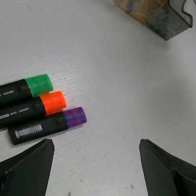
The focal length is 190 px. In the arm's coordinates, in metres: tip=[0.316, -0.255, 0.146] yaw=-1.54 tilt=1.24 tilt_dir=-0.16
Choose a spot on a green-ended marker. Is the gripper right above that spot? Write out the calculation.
Green-ended marker: at (8, 92)
Where the gripper would land: (50, 159)
Offset right in the picture: about -0.063 m
Offset up in the picture: about 0.076 m
Picture right, in the arm's axes = (cos(yaw), sin(yaw)) = (cos(-1.54), sin(-1.54)) = (0.031, -1.000)
Picture up, in the arm's axes = (-sin(yaw), cos(yaw)) = (1.000, 0.031)
Move = offset right * picture right + offset up * picture up = -0.063 * (0.031, -1.000) + 0.076 * (1.000, 0.031) = (0.074, 0.065) m
New position = tip + move = (0.316, -0.255) + (0.074, 0.065) = (0.390, -0.190) m
Distance to move = sqrt(0.074^2 + 0.065^2) = 0.098 m
Lined up (within 0.02 m)? 0.098 >= 0.02, so no
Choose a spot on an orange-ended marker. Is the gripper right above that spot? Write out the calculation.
Orange-ended marker: at (25, 110)
Where the gripper would land: (50, 159)
Offset right in the picture: about -0.041 m
Offset up in the picture: about 0.056 m
Picture right, in the arm's axes = (cos(yaw), sin(yaw)) = (cos(-1.54), sin(-1.54)) = (0.031, -1.000)
Picture up, in the arm's axes = (-sin(yaw), cos(yaw)) = (1.000, 0.031)
Move = offset right * picture right + offset up * picture up = -0.041 * (0.031, -1.000) + 0.056 * (1.000, 0.031) = (0.055, 0.043) m
New position = tip + move = (0.316, -0.255) + (0.055, 0.043) = (0.371, -0.212) m
Distance to move = sqrt(0.055^2 + 0.043^2) = 0.070 m
Lined up (within 0.02 m)? 0.070 >= 0.02, so no
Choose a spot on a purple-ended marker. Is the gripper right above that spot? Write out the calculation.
Purple-ended marker: at (47, 125)
Where the gripper would land: (50, 159)
Offset right in the picture: about -0.011 m
Offset up in the picture: about 0.041 m
Picture right, in the arm's axes = (cos(yaw), sin(yaw)) = (cos(-1.54), sin(-1.54)) = (0.031, -1.000)
Picture up, in the arm's axes = (-sin(yaw), cos(yaw)) = (1.000, 0.031)
Move = offset right * picture right + offset up * picture up = -0.011 * (0.031, -1.000) + 0.041 * (1.000, 0.031) = (0.041, 0.012) m
New position = tip + move = (0.316, -0.255) + (0.041, 0.012) = (0.357, -0.243) m
Distance to move = sqrt(0.041^2 + 0.012^2) = 0.043 m
Lined up (within 0.02 m)? 0.043 >= 0.02, so no
